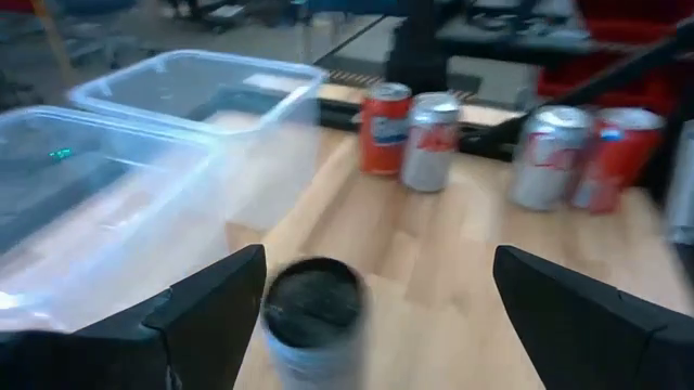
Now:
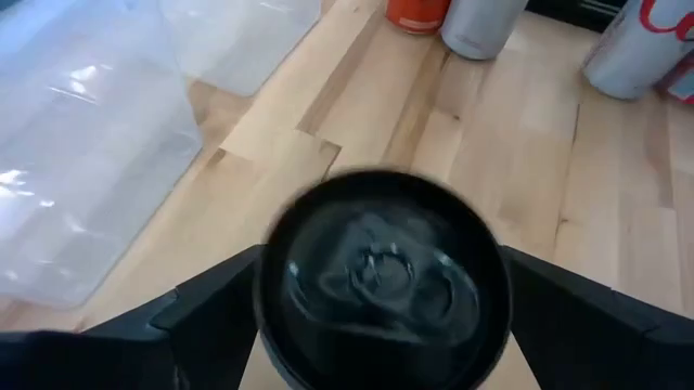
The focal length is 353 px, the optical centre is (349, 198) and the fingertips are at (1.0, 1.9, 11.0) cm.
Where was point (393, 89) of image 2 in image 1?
[367, 219]
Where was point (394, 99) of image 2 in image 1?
[367, 226]
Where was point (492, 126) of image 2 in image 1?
[441, 239]
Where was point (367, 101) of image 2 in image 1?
[349, 229]
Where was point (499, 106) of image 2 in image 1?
[446, 224]
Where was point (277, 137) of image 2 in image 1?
[285, 258]
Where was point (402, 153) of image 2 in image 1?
[374, 264]
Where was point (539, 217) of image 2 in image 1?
[477, 302]
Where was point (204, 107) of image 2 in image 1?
[235, 241]
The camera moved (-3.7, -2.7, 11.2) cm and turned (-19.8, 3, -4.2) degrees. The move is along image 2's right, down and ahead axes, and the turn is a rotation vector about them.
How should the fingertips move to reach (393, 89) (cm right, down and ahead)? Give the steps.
Same point in image 1: (367, 219)
Lens distortion: small
With the camera's turn undone = (367, 219) rotated by (19.8, -3, 4.2) degrees = (352, 95)
Shift in x = 352 - 393 = -41 px
Pixels from centre = 352 - 349 = 3 px
Depth = (focal length * move right - pixels from centre * move ahead) / shift = (353 * (-3.7) - 3 * 11.2) / (-41) = (-1306.1 - 33.6) / (-41) = -1339.7 / (-41) = 32.7 cm
Right of the camera = (x - centre x) * depth / focal length = (393 - 349) * 32.7 / 353 = 4.1 cm
Down from the camera = (y - centre y) * depth / focal length = (89 - 198) * 32.7 / 353 = -10.1 cm
Offset = (right, down, depth) - fingertips = (4.1, -10.1, 32.7) - (1.0, 1.9, 11.0) = (3.1, -12.0, 21.7) cm
Between the fingers? no
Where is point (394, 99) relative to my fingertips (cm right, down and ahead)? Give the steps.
Same point in image 1: (367, 226)
Lens distortion: small
With the camera's turn undone = (367, 226) rotated by (19.8, -3, 4.2) degrees = (351, 102)
Shift in x = 351 - 394 = -43 px
Pixels from centre = 351 - 349 = 2 px
Depth = (focal length * move right - pixels from centre * move ahead) / shift = (353 * (-3.7) - 2 * 11.2) / (-43) = (-1306.1 - 22.4) / (-43) = -1328.5 / (-43) = 30.9 cm
Right of the camera = (x - centre x) * depth / focal length = (394 - 349) * 30.9 / 353 = 3.9 cm
Down from the camera = (y - centre y) * depth / focal length = (99 - 198) * 30.9 / 353 = -8.7 cm
Offset = (right, down, depth) - fingertips = (3.9, -8.7, 30.9) - (1.0, 1.9, 11.0) = (2.9, -10.6, 19.9) cm
Between the fingers? no
